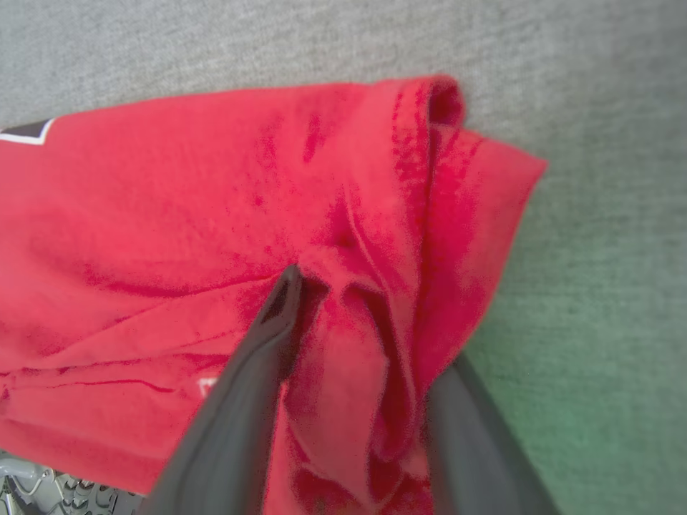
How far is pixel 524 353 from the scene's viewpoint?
0.082 meters

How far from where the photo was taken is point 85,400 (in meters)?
0.143

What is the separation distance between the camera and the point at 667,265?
0.069 meters

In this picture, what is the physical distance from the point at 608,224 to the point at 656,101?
2.5 cm

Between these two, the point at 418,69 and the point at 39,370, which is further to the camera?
the point at 39,370

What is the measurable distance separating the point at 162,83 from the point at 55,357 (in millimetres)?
117

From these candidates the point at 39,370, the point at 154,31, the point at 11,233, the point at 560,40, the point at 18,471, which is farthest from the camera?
the point at 18,471

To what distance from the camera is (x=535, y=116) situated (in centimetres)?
7.2

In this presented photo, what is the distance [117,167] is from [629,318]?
141 millimetres

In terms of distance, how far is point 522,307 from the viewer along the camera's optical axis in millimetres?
80

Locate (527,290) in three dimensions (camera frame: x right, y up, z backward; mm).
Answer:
(42, -8, -79)

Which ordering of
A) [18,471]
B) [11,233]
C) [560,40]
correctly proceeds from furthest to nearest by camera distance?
[18,471], [11,233], [560,40]

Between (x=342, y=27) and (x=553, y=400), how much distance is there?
102 millimetres

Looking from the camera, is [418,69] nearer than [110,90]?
Yes

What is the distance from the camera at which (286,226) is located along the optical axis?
93 millimetres

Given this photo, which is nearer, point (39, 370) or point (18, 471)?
point (39, 370)

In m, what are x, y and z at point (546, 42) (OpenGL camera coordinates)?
(0.041, 0.044, -0.069)

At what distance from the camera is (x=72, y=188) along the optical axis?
0.370ft

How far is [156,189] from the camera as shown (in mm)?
103

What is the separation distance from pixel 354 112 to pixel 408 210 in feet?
0.091

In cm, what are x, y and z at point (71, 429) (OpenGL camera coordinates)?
(-11.9, -7.5, -14.8)

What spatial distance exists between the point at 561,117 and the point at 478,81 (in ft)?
0.061

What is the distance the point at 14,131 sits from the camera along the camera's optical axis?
12.1 centimetres
